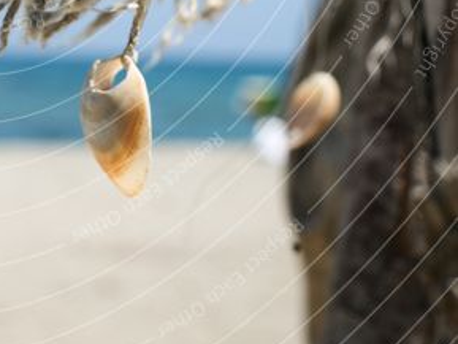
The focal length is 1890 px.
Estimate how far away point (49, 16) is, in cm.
56.6
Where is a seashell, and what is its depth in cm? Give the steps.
Location: (118, 122)
Endpoints: (108, 59), (130, 195)
Size in pixels = √((130 - 108)² + (195 - 59)²) = 138 px
Physical size ≈ 4.3 cm
Depth = focal length · physical size / size in pixels = 1890 · 4.3 / 138 = 58.9 cm
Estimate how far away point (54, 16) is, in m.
0.566
